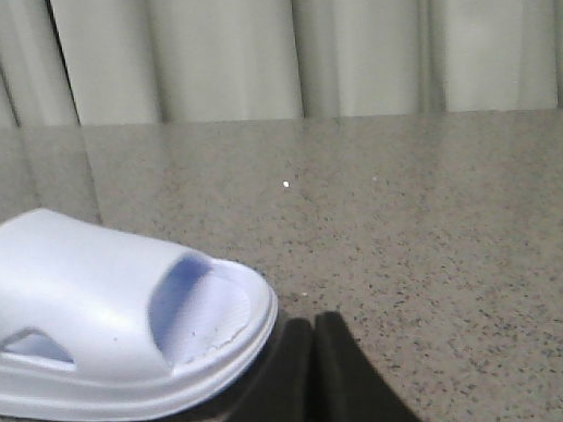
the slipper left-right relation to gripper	left
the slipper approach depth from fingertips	3.2 in
